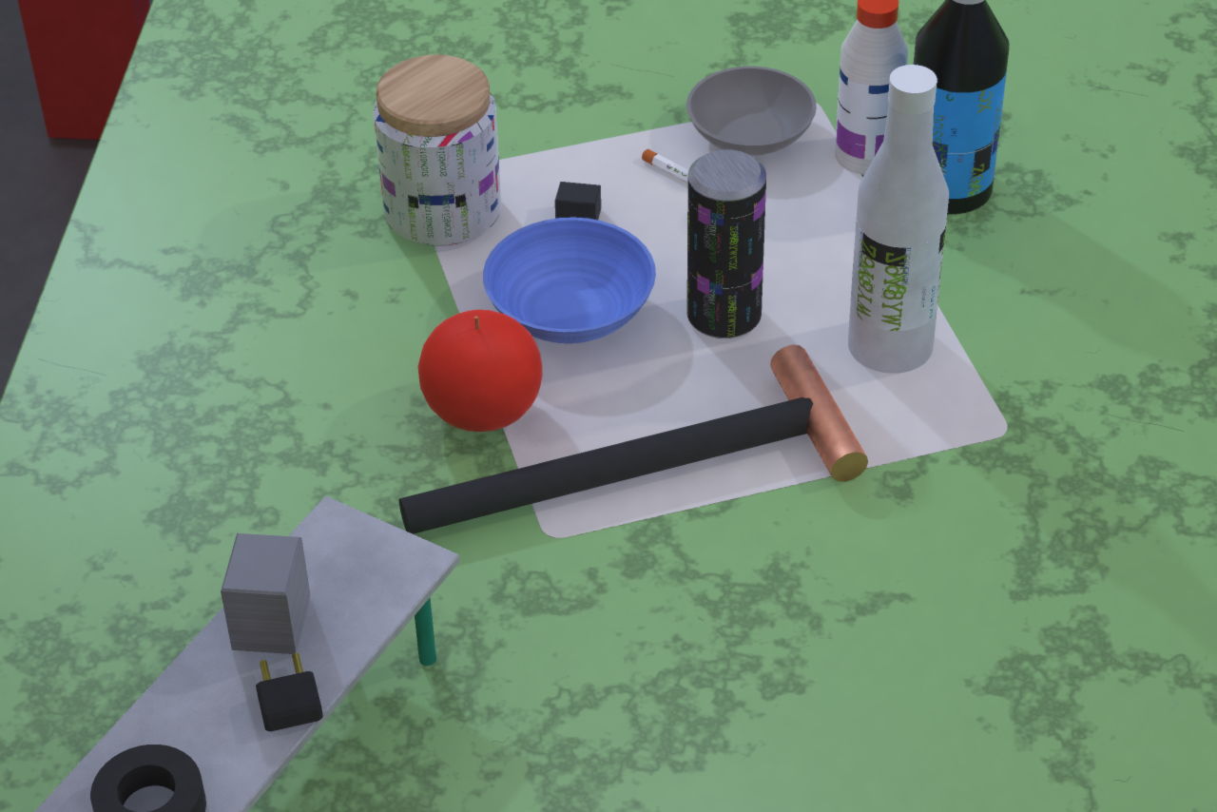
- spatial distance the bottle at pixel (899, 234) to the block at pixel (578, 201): 0.3 meters.
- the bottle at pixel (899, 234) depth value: 1.6 meters.
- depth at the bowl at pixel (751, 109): 1.9 meters.
